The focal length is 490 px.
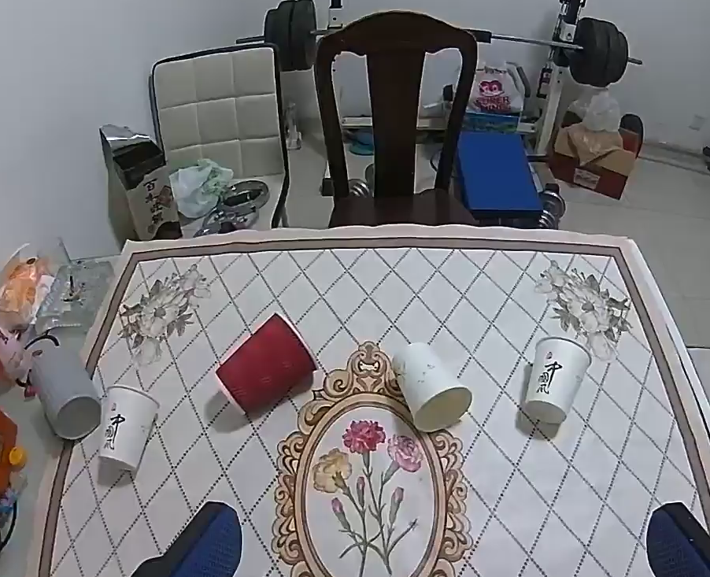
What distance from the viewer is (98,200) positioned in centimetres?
113.8

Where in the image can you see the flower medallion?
[374,502]

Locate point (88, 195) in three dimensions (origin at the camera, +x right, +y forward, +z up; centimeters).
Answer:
(-68.0, 108.4, 25.5)

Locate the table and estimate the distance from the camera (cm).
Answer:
(527, 305), 67.4 cm

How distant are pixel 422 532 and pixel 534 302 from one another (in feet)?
1.24

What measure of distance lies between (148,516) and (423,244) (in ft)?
1.85

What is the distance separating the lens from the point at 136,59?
1.22m

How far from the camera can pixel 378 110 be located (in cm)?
127.1

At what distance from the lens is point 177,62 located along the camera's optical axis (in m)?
1.31

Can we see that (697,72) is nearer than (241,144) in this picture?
No

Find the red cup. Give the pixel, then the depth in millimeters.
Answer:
(265, 364), 549 millimeters

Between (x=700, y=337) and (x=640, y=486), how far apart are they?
140.3 cm

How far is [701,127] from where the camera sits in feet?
7.44

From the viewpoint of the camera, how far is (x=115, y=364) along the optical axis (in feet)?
2.13

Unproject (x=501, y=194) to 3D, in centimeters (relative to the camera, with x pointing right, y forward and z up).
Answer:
(52.7, 172.6, 36.2)

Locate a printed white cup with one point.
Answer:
[555,380]

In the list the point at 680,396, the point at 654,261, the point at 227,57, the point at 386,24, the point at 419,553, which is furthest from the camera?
the point at 654,261

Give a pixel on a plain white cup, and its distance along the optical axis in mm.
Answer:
(430, 386), 512 mm

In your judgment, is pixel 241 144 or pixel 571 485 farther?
pixel 241 144

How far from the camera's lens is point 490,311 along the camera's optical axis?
670mm

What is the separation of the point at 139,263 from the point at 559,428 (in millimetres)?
714

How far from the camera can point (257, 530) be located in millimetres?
476
